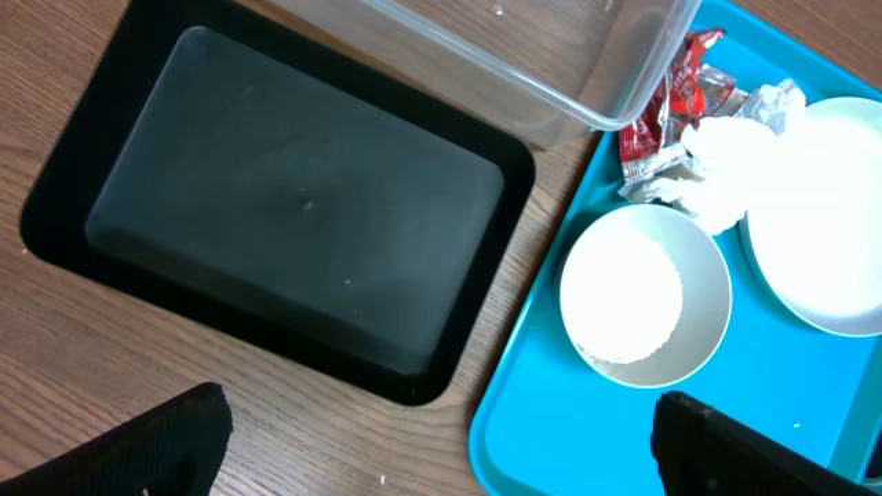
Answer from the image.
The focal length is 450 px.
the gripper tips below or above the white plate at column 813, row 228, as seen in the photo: below
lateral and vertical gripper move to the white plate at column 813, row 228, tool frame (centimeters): 30 to the right, 7 down
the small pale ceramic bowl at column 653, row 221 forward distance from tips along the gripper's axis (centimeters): 22
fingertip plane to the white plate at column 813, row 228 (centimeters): 26
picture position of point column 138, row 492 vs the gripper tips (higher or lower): lower
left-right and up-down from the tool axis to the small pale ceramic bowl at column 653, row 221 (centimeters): 15 to the right, 5 down
